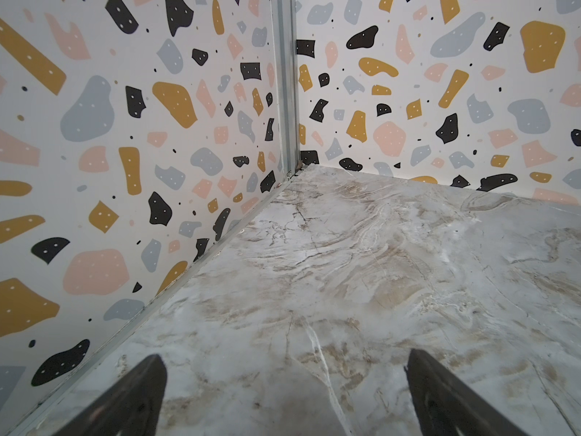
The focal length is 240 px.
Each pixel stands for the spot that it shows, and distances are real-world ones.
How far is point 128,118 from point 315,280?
260 millimetres

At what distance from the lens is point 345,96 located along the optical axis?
45.3cm

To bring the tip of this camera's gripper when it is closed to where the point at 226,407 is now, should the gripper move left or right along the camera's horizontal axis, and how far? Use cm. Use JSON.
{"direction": "left", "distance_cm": 4.7}

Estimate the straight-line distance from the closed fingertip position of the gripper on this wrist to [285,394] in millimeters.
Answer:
114

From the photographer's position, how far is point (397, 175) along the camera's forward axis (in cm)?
47.3

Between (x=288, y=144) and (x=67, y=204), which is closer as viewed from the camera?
(x=67, y=204)

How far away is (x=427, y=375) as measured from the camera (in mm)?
80

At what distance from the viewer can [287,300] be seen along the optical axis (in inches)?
9.87

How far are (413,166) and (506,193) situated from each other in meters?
0.15

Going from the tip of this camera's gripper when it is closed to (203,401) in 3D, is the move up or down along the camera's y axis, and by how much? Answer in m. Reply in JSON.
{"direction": "down", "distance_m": 0.077}

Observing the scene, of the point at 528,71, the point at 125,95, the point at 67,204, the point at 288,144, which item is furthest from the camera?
the point at 288,144

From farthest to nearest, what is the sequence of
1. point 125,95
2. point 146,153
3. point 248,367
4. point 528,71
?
point 528,71 > point 146,153 > point 125,95 > point 248,367

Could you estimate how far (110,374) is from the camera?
0.660ft

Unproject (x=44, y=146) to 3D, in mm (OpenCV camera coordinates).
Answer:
(-210, -57, 208)

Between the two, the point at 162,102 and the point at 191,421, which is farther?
the point at 162,102

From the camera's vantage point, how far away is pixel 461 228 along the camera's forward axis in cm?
32.8

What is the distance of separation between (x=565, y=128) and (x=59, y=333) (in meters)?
0.66

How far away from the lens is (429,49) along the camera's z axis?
372 mm

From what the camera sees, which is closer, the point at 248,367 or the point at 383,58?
the point at 248,367

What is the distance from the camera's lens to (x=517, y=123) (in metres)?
0.37

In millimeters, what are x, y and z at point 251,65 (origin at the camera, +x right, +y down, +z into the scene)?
(-65, -233, 408)

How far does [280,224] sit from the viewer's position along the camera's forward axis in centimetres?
35.7

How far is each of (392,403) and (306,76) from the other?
47.9cm

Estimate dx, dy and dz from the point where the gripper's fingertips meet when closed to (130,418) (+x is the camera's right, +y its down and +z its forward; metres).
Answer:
(-0.047, 0.002, -0.023)

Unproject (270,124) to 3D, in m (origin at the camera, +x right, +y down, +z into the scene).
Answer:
(-0.039, -0.168, 0.481)

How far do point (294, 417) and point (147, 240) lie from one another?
249mm

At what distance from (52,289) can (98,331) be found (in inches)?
2.72
